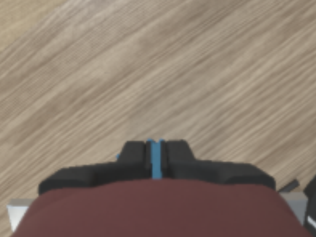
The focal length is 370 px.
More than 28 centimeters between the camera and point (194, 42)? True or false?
false
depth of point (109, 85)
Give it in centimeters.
20.0 centimeters
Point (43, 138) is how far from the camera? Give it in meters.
0.201 meters
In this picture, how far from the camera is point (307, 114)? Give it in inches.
7.3 inches
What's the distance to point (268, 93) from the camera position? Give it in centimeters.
18.9 centimeters
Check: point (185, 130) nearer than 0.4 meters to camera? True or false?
true
